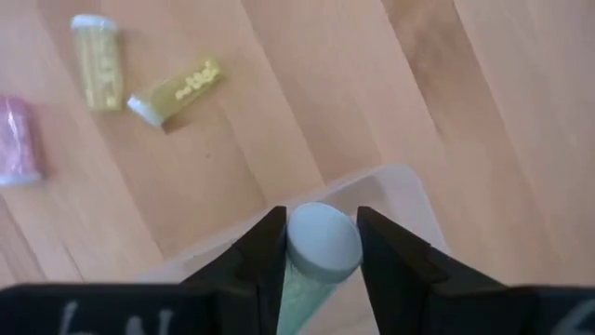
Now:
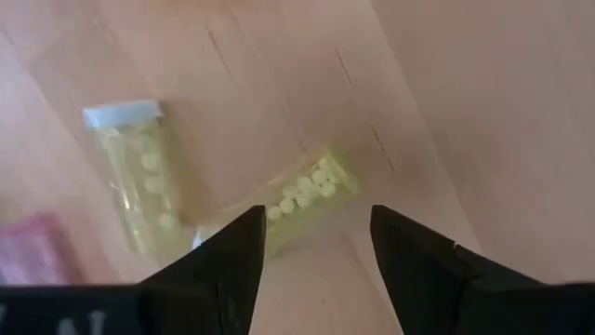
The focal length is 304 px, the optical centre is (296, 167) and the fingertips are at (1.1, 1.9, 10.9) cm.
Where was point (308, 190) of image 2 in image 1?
[199, 80]
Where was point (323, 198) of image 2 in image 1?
[207, 83]
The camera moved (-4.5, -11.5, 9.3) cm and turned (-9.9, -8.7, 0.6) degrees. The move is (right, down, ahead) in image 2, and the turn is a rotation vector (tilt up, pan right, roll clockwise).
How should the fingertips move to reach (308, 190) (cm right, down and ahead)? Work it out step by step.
Same point in image 1: (199, 80)
Lens distortion: small
With the camera's turn undone = (199, 80) rotated by (9.9, 8.7, -0.6) degrees = (242, 25)
Disparity in y = 25 - 190 = -165 px
Pixels from centre = 25 - 167 = -142 px
Depth = (focal length · move down - pixels from centre · move ahead) / disparity = (304 · (-11.5) - (-142) · 9.3) / (-165) = (-3496 - (-1320.6)) / (-165) = -2175.4 / (-165) = 13.2 cm
Right of the camera = (x - centre x) · depth / focal length = (308 - 296) · 13.2 / 304 = 0.5 cm
Down from the camera = (y - centre y) · depth / focal length = (190 - 167) · 13.2 / 304 = 1.0 cm
Offset = (right, down, depth) - fingertips = (0.5, 1.0, 13.2) - (1.1, 1.9, 10.9) = (-0.6, -0.9, 2.3) cm
Between the fingers? no
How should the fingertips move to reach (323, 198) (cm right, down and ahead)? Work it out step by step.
Same point in image 1: (207, 83)
Lens distortion: small
With the camera's turn undone = (207, 83) rotated by (9.9, 8.7, -0.6) degrees = (250, 28)
Disparity in y = 28 - 198 = -170 px
Pixels from centre = 28 - 167 = -139 px
Depth = (focal length · move down - pixels from centre · move ahead) / disparity = (304 · (-11.5) - (-139) · 9.3) / (-170) = (-3496 - (-1292.7)) / (-170) = -2203.3 / (-170) = 13.0 cm
Right of the camera = (x - centre x) · depth / focal length = (323 - 296) · 13.0 / 304 = 1.2 cm
Down from the camera = (y - centre y) · depth / focal length = (198 - 167) · 13.0 / 304 = 1.3 cm
Offset = (right, down, depth) - fingertips = (1.2, 1.3, 13.0) - (1.1, 1.9, 10.9) = (0.1, -0.6, 2.1) cm
Between the fingers? no
